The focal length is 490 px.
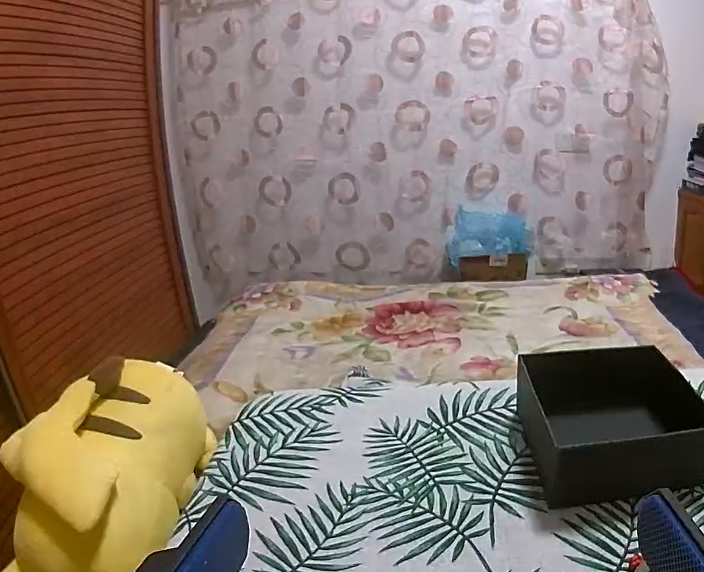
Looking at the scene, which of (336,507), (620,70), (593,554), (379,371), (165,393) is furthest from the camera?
(620,70)

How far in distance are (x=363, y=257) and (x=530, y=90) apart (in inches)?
43.06

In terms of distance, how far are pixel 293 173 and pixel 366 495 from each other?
1.999m

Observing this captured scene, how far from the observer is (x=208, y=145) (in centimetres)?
218.5

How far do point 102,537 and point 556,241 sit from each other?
7.029ft

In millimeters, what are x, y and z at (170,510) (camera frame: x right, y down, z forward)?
(-263, 293, 587)

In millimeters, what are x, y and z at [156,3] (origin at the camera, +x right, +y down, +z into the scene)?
(-593, -819, 1147)

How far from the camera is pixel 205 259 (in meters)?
2.366

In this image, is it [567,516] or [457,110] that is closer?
[567,516]

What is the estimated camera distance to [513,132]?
80.24 inches

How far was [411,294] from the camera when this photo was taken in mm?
1483

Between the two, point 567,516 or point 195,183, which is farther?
point 195,183

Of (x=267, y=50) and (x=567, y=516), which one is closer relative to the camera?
(x=567, y=516)

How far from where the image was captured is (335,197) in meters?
2.203

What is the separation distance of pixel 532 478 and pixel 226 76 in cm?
222.0

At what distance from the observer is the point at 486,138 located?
2066mm

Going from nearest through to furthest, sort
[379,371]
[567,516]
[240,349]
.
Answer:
1. [567,516]
2. [379,371]
3. [240,349]

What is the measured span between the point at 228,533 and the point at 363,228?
2161 mm

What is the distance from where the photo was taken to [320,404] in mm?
450

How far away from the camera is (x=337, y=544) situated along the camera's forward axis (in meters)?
0.287

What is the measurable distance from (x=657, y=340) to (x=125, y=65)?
5.010 feet

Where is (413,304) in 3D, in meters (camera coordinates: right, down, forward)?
(0.178, 0.052, 1.400)

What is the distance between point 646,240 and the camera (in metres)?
2.048
